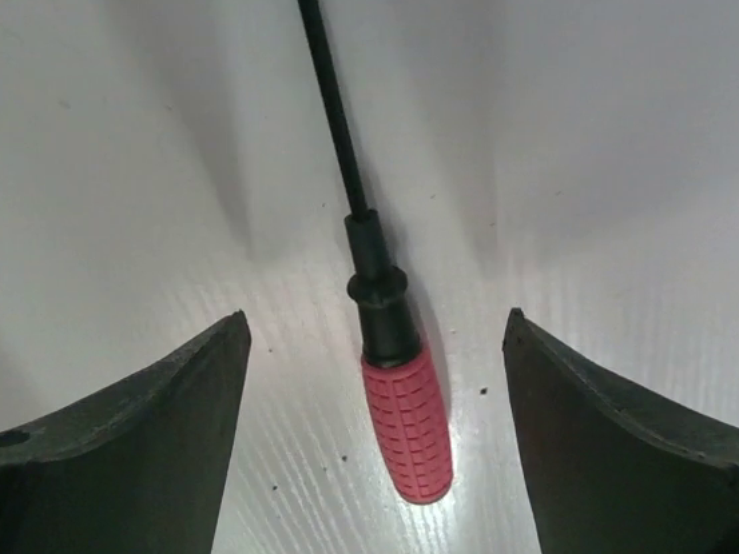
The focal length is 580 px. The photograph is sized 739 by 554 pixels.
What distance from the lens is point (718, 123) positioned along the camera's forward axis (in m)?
0.131

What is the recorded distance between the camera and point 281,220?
15.3cm

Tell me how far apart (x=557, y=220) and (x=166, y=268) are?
0.354 ft

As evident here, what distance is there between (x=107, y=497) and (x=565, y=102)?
11.8 cm

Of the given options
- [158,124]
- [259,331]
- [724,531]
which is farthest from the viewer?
[259,331]

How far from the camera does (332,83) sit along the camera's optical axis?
13.0cm

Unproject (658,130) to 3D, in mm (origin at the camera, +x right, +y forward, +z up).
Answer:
(68, 133, 35)

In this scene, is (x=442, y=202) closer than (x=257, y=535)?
Yes

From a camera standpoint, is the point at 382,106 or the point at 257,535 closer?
the point at 382,106

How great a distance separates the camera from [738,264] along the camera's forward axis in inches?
5.95

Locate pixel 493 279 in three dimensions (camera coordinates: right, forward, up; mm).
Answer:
(34, 159, -1)

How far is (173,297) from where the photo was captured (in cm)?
16.9

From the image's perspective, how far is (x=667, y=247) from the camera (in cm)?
14.9

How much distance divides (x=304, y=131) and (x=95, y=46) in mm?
51

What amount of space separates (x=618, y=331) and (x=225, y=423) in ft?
0.367

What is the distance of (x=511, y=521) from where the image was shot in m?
0.218

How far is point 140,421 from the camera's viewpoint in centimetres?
8.2

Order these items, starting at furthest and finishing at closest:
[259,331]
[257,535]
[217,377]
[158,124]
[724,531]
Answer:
[257,535]
[259,331]
[158,124]
[217,377]
[724,531]

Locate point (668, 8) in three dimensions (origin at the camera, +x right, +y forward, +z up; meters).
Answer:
(0.063, 0.118, 0.057)

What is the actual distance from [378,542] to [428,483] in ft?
0.234

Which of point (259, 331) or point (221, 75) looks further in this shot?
point (259, 331)

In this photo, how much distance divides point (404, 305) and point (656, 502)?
0.305 feet

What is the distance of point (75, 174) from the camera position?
149 millimetres
